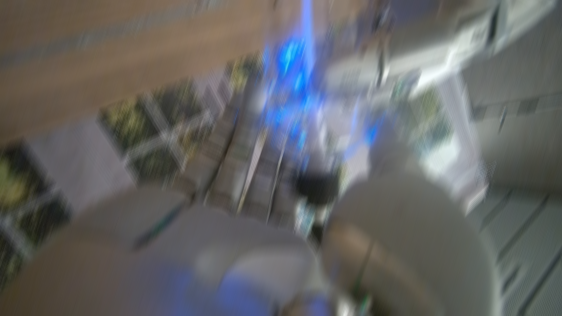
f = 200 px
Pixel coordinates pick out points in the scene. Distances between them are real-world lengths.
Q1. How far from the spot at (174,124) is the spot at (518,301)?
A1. roughly 71.1 inches

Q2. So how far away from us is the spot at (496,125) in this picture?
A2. Looks like 61.8 inches.

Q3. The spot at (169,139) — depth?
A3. About 20.8 inches.

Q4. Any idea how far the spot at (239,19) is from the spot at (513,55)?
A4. About 75.9 inches, straight-line.

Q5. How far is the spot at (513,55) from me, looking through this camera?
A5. Approximately 52.2 inches.

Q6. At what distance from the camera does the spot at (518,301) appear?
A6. It's roughly 41.4 inches from the lens.

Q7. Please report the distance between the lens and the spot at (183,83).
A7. Estimated at 21.0 inches.

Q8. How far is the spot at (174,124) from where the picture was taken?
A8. Depth: 21.0 inches.

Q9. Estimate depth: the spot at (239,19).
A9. 15.2 inches from the camera.

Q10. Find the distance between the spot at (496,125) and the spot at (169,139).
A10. Roughly 89.4 inches in a straight line.

